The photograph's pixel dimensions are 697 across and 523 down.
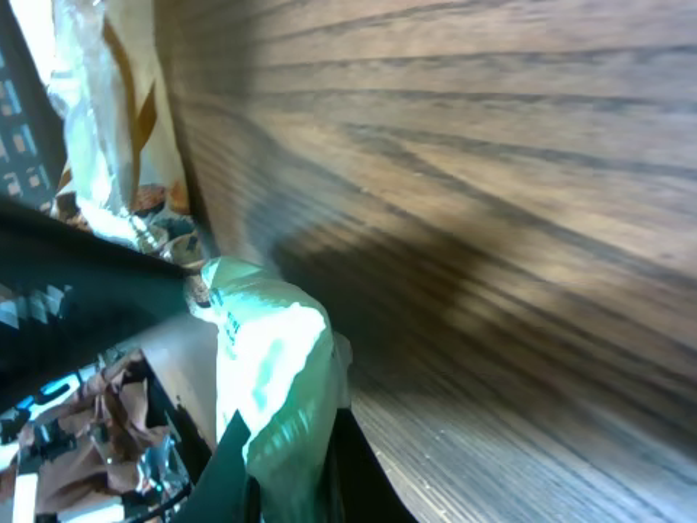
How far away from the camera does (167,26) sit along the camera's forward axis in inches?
6.86

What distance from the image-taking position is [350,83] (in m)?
0.104

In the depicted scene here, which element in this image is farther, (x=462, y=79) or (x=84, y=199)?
(x=84, y=199)

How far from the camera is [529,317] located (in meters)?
0.088

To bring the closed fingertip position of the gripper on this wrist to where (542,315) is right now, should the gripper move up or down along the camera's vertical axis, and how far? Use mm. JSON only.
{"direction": "up", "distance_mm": 25}

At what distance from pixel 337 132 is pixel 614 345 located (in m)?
0.072

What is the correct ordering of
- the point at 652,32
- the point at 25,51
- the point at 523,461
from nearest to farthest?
the point at 652,32
the point at 523,461
the point at 25,51

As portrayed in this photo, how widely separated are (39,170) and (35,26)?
0.808 feet

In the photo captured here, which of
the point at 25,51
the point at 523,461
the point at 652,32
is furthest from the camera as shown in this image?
the point at 25,51

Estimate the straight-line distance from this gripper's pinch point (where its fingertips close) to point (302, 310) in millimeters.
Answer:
26

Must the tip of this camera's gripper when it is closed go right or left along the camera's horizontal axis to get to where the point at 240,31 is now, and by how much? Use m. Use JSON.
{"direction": "left", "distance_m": 0.023}

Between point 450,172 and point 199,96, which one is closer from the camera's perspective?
point 450,172

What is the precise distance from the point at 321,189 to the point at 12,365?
94 mm

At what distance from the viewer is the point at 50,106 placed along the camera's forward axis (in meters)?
0.388

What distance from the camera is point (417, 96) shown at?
0.296ft

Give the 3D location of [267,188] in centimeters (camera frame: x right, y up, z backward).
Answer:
(-2.7, 2.4, -15.3)

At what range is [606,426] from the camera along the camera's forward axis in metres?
0.083

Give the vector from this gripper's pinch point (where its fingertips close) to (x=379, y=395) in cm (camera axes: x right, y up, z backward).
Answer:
(1.7, -0.5, -4.6)

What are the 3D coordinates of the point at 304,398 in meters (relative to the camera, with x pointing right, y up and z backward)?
(-0.008, -0.025, -0.087)

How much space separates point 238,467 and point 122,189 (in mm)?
159

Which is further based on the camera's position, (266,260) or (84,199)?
(84,199)

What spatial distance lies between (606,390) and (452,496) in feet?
0.212

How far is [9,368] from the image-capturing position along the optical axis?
11.6 cm

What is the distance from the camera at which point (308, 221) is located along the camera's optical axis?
139 millimetres

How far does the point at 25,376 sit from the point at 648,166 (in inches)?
5.58

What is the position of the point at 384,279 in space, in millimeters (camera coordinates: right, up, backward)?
(9, -5, -119)

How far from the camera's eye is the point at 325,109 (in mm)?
114
